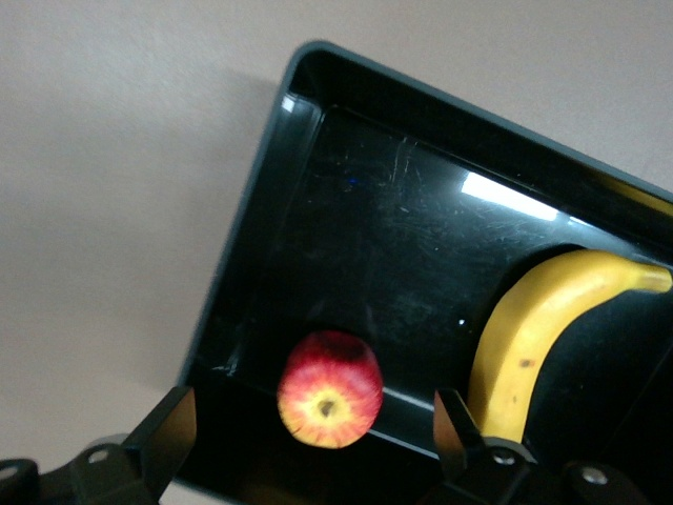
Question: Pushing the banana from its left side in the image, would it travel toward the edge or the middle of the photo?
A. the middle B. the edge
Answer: B.

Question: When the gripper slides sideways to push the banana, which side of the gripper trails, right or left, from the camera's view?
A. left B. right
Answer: A.

